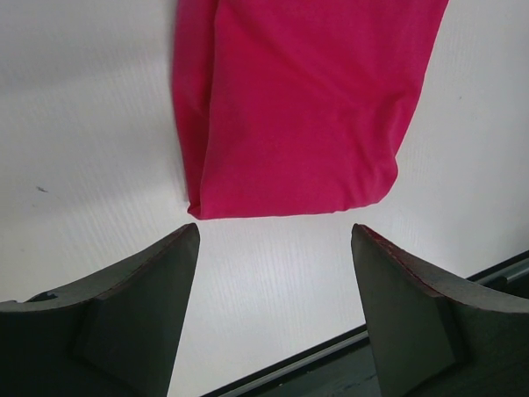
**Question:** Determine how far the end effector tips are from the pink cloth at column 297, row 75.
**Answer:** 0.125 m.

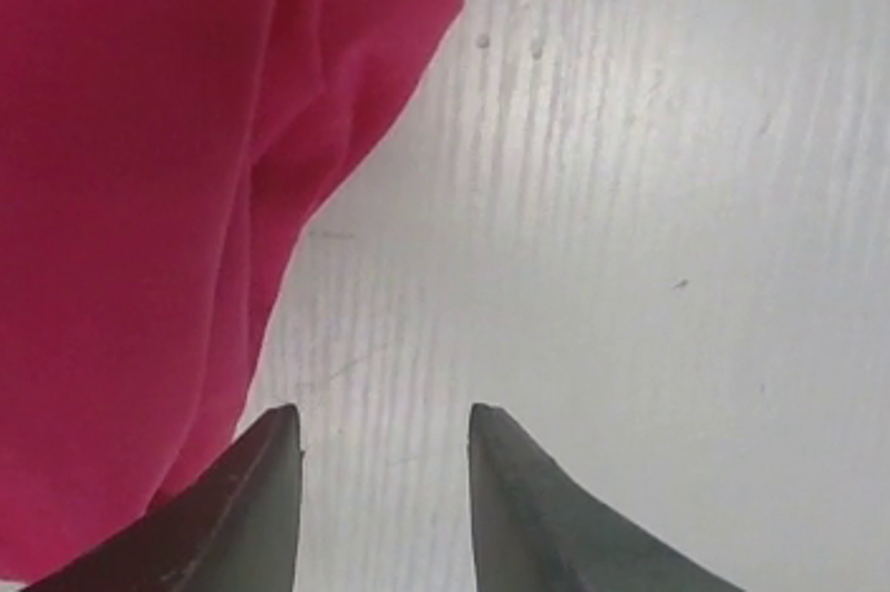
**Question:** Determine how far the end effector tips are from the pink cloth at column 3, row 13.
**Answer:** 0.091 m.

